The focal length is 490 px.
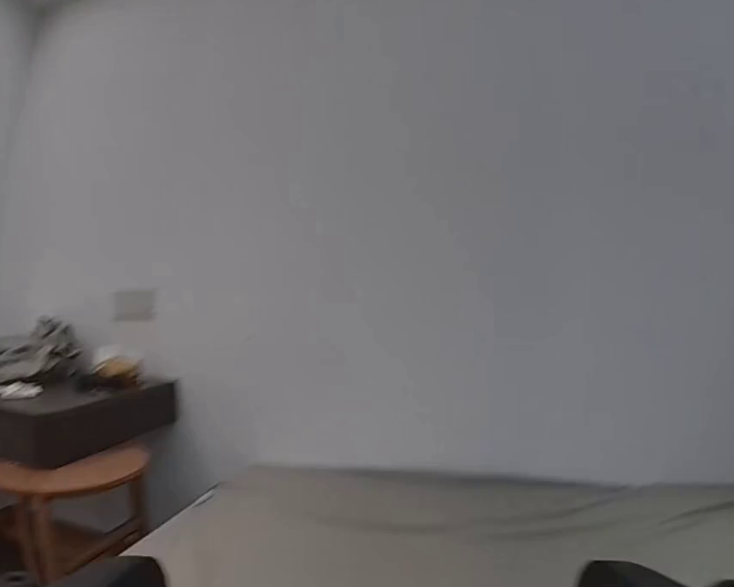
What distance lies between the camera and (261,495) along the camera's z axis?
3.869ft

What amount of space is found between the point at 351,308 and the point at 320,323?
10.2 centimetres

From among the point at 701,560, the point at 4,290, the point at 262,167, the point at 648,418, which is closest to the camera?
the point at 701,560

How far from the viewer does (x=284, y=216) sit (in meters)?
1.456

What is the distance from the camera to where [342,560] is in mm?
861

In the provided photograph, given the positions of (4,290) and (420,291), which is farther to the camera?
(4,290)

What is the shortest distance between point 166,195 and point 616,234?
4.658 feet

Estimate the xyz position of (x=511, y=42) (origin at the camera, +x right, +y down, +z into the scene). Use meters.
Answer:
(0.440, -0.790, 1.353)

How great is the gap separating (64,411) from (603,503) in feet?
4.608

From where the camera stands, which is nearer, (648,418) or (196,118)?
(648,418)

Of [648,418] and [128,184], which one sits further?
[128,184]

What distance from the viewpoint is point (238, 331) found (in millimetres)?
1471

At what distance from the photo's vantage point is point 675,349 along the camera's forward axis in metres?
1.237

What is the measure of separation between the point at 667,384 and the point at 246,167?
144.6 cm

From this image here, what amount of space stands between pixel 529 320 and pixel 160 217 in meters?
1.218

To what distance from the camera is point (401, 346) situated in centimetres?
137.8

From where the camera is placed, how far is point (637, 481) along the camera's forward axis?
1.235 m

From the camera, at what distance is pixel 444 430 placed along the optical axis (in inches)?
52.97

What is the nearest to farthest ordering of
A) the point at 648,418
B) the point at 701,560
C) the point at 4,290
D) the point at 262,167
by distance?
the point at 701,560 → the point at 648,418 → the point at 262,167 → the point at 4,290

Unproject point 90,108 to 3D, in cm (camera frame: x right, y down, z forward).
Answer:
(-106.7, -74.2, 162.4)

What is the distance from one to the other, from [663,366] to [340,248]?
1.017 meters

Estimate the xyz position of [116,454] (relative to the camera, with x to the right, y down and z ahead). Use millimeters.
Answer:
(-655, 404, 1109)

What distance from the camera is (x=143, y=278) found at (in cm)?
154.2
